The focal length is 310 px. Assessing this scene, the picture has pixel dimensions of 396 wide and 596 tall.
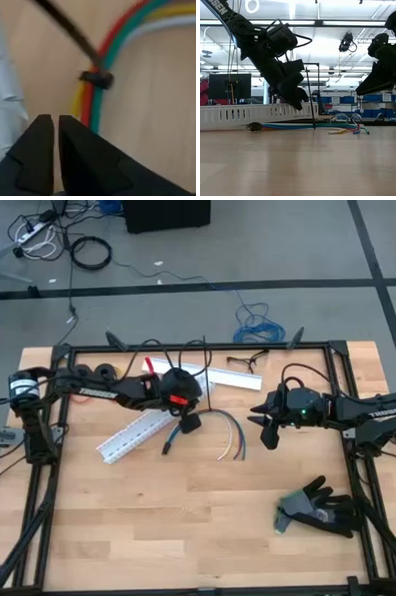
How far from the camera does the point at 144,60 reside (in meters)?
0.183

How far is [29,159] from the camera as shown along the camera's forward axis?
7.1 centimetres

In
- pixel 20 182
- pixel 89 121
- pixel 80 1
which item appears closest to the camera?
pixel 20 182

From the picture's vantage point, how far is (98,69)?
172 millimetres

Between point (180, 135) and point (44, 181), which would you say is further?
point (180, 135)

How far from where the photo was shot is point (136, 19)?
0.185m

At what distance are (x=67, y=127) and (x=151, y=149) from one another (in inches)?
3.26

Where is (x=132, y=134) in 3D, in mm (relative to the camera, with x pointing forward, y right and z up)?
(170, 17, -19)

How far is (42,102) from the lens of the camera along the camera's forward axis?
16.9 cm

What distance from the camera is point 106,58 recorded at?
177 millimetres

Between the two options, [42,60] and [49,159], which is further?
[42,60]

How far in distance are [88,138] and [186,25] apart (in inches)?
5.08

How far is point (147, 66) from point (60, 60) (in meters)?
0.048

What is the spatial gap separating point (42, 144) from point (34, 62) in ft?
0.336

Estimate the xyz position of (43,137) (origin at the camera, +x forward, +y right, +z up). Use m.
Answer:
(0.086, -0.015, -0.011)

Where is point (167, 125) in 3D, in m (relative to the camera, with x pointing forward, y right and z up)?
(0.174, 0.034, -0.014)

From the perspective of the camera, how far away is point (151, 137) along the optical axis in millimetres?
171

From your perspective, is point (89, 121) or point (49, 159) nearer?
point (49, 159)

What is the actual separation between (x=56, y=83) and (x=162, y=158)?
0.217 ft

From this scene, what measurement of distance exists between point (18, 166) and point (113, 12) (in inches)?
5.59

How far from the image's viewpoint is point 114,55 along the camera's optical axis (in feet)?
0.588

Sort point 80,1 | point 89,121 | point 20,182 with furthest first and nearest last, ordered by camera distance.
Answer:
point 80,1 > point 89,121 > point 20,182

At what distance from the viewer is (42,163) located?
0.233ft
